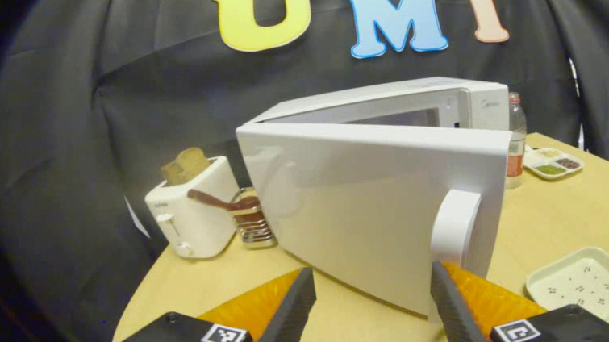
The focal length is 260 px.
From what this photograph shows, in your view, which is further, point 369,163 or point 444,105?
point 444,105

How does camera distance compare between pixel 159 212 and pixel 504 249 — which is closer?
pixel 504 249

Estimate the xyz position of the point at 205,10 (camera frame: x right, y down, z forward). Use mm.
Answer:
(-380, -582, 665)

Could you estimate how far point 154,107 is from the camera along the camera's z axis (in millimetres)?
739

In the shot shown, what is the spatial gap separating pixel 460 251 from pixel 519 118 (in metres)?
0.453

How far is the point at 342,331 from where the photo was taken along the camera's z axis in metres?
0.277

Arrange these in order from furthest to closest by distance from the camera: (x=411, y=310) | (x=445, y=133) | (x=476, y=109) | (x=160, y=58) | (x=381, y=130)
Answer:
(x=160, y=58) → (x=476, y=109) → (x=411, y=310) → (x=381, y=130) → (x=445, y=133)

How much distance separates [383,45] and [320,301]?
2.694 feet

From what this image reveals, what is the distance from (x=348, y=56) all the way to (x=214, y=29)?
1.497 feet

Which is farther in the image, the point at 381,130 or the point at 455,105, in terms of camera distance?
the point at 455,105

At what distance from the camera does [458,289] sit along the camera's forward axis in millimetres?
97

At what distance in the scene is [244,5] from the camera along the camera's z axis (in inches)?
26.36

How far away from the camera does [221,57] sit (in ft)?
2.341

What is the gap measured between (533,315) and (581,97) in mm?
1175

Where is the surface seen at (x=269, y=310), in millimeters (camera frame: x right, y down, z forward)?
(-20, 71, 101)

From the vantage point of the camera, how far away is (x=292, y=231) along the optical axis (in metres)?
0.387

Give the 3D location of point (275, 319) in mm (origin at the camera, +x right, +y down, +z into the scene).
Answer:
(-17, 72, 94)

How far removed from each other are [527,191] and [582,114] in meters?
0.732

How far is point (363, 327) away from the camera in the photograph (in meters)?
0.276

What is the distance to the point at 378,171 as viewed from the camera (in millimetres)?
189

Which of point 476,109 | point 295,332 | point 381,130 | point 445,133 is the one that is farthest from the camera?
point 476,109

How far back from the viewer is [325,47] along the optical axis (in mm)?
726

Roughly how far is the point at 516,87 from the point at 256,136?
39.08 inches
